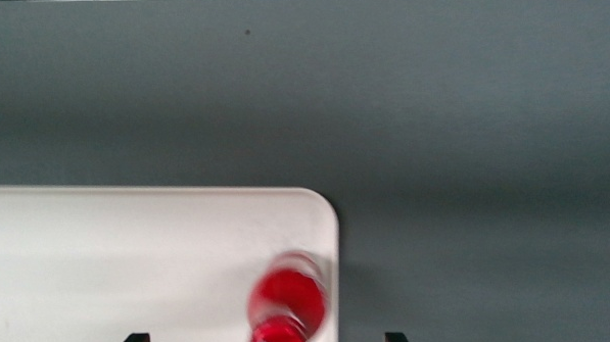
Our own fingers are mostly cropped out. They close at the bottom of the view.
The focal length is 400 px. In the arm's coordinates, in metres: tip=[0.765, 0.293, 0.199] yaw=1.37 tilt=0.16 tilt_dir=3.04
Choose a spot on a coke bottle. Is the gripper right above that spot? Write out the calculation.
Coke bottle: at (285, 312)
Going straight down, the gripper lands at: (268, 322)
Offset right in the picture ≈ 0.007 m
Offset up in the picture ≈ -0.002 m
Picture right, in the arm's axes = (cos(yaw), sin(yaw)) = (cos(1.37), sin(1.37)) = (0.199, 0.980)
Picture up, in the arm's axes = (-sin(yaw), cos(yaw)) = (-0.980, 0.199)
Move = offset right × picture right + offset up × picture up = 0.007 × (0.199, 0.980) + (-0.002) × (-0.980, 0.199) = (0.003, 0.006) m
Target = tip + move = (0.765, 0.293) + (0.003, 0.006) = (0.768, 0.299) m
Length of the move = √(0.003² + 0.006²) = 0.007 m
Lined up (within 0.02 m)? 0.007 < 0.02, so yes
